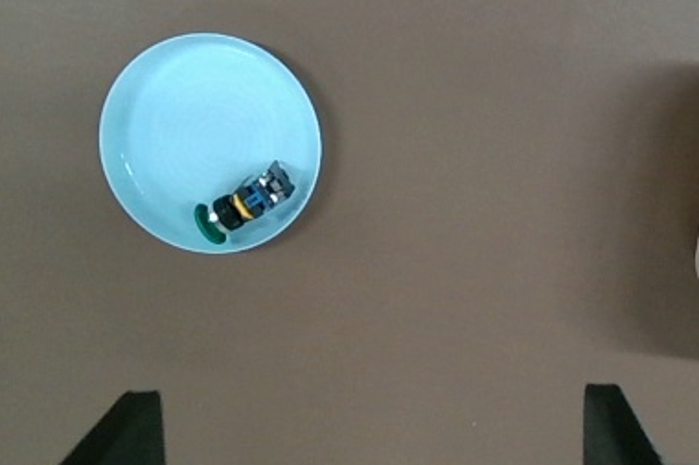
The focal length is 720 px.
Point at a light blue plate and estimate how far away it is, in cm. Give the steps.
Pixel: (206, 107)
Opposite edges: (131, 63), (289, 222)
Size in the image = sqrt((289 - 131)^2 + (222 - 63)^2) = 224 px
True size: about 18.4 cm
Distance from the camera = focal length * true size / size in the image = 720 * 18.4 / 224 = 59.1 cm
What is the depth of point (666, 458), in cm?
64.0
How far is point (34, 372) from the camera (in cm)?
64.3
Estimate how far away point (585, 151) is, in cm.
60.0
